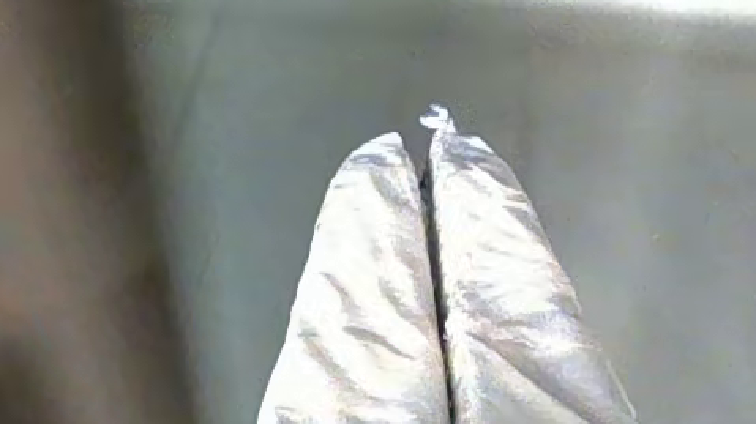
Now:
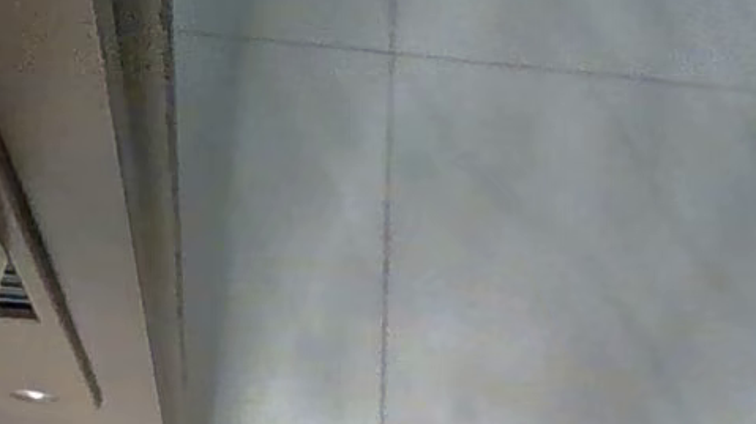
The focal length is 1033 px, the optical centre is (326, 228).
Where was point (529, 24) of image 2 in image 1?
[655, 379]
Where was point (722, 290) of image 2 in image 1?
out of view
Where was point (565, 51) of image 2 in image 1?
[693, 406]
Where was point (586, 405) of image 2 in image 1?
out of view
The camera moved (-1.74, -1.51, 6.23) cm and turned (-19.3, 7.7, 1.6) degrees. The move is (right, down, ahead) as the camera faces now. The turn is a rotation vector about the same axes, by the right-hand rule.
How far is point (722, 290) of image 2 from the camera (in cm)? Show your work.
In image 1: out of view, so can't triangulate
Estimated depth ≈ 134.4 cm
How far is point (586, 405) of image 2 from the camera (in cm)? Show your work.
In image 1: out of view, so can't triangulate
Estimated depth ≈ 128.4 cm
